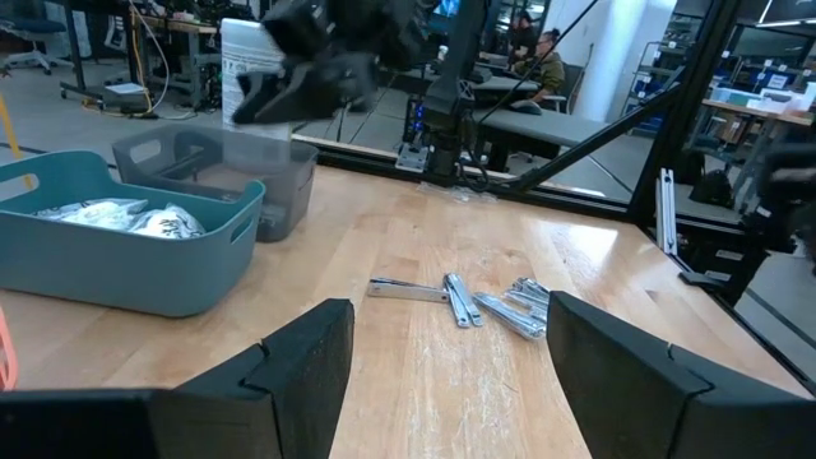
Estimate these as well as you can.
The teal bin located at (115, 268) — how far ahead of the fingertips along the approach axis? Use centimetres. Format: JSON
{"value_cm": 17.1}
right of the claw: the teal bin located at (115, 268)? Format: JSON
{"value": false}
